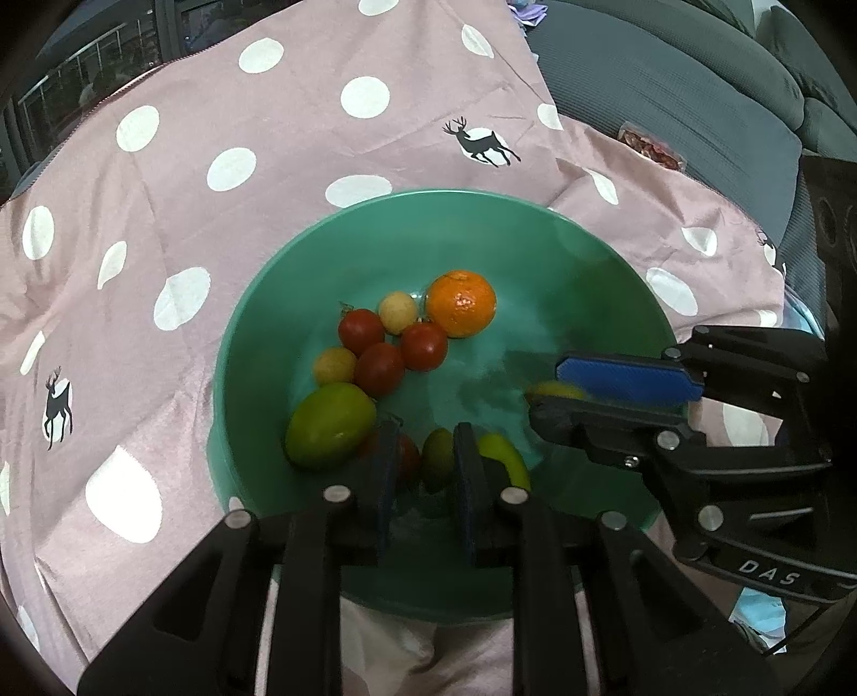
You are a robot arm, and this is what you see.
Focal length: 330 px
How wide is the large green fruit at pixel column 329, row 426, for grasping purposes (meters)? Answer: 0.035 m
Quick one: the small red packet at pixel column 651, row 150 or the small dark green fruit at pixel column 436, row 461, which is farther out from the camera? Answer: The small red packet
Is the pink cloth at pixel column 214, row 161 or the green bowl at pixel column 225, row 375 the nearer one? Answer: The green bowl
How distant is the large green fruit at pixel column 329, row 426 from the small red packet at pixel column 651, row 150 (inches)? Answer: 22.2 in
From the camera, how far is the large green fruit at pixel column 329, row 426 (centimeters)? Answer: 14.5 cm
